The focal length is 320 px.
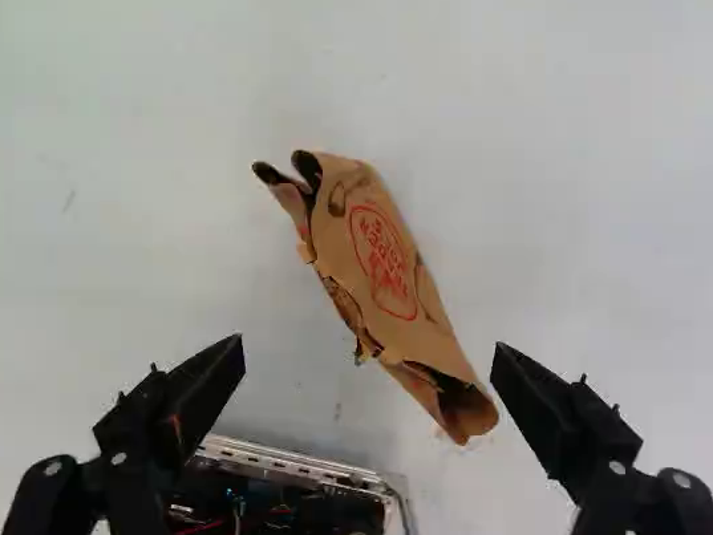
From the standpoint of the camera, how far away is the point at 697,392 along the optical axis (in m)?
0.773

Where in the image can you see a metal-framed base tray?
[290, 463]

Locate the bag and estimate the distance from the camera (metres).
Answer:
(388, 279), 0.455 metres

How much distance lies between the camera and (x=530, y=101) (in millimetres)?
681

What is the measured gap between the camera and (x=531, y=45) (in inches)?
26.39

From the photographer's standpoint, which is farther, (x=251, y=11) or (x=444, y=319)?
(x=251, y=11)

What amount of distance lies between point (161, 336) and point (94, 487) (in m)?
0.688

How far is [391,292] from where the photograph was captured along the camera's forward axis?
17.43 inches

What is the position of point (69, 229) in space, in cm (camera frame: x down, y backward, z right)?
(-7.9, -66.3, -58.7)

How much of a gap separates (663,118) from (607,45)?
209 millimetres

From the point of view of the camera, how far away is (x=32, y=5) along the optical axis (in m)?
0.617

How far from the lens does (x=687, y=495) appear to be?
8.9 cm

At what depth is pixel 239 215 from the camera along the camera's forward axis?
0.680m

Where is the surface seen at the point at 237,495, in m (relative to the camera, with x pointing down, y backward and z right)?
(0.428, -0.583, -0.224)

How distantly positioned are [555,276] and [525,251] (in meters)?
0.098

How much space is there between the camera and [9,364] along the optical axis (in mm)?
686

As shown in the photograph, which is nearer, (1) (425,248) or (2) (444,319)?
(2) (444,319)

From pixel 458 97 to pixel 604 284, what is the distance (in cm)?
54.9
